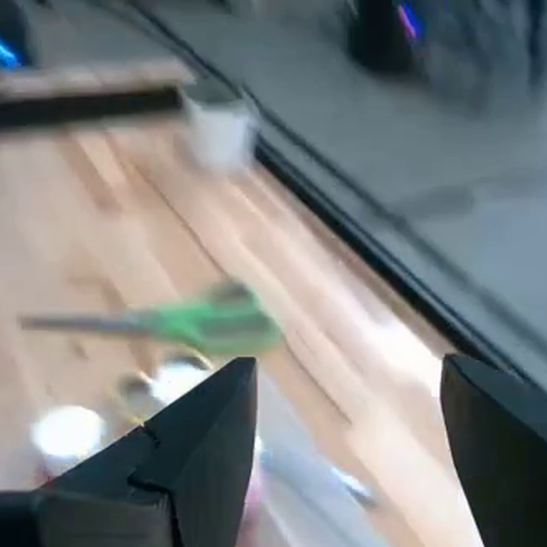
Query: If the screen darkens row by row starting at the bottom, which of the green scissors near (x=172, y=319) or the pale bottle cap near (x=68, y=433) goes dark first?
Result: the pale bottle cap
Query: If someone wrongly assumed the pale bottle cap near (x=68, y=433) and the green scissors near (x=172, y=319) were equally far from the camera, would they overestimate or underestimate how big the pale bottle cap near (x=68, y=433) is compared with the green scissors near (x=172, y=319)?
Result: overestimate
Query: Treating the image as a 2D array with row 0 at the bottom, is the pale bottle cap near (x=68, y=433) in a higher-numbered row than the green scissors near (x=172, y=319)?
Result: no
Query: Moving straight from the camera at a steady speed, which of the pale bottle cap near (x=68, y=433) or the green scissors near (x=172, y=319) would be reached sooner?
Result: the pale bottle cap
